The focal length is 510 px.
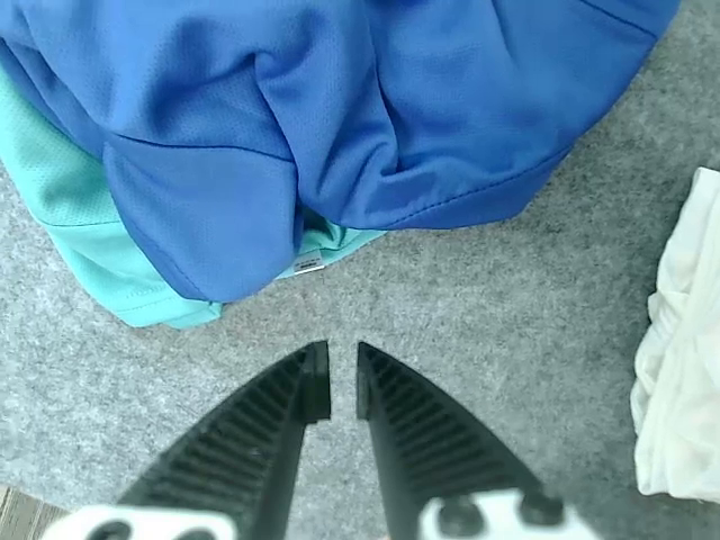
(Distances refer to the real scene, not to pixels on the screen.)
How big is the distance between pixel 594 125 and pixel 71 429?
296 mm

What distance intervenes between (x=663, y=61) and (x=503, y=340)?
5.52 inches

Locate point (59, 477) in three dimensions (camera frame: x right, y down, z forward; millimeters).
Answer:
(-159, 110, 270)

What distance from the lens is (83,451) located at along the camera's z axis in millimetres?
267

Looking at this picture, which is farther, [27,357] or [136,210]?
[27,357]

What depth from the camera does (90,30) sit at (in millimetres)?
157

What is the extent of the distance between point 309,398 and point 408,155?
124 millimetres

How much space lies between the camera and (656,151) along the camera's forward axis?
22.5 cm

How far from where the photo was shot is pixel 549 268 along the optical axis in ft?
0.78

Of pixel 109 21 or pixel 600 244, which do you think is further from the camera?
pixel 600 244

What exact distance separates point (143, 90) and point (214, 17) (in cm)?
3.1

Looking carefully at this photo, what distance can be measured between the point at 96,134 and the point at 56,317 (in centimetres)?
12.2

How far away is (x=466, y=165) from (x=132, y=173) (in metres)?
0.13

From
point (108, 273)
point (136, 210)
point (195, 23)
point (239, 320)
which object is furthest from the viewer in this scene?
point (239, 320)

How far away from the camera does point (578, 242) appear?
0.768ft

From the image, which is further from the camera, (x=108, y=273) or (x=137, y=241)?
(x=108, y=273)

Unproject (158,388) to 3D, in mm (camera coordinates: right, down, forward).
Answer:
(-102, 60, 259)

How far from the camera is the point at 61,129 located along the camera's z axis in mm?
180

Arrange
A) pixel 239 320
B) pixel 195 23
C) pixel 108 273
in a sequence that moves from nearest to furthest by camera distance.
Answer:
pixel 195 23, pixel 108 273, pixel 239 320

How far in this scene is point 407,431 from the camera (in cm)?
10.0

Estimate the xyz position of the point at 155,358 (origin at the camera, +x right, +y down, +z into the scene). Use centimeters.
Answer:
(-10.2, 4.4, 25.6)

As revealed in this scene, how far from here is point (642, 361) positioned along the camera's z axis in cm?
22.9

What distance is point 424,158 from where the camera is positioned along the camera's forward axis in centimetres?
20.8
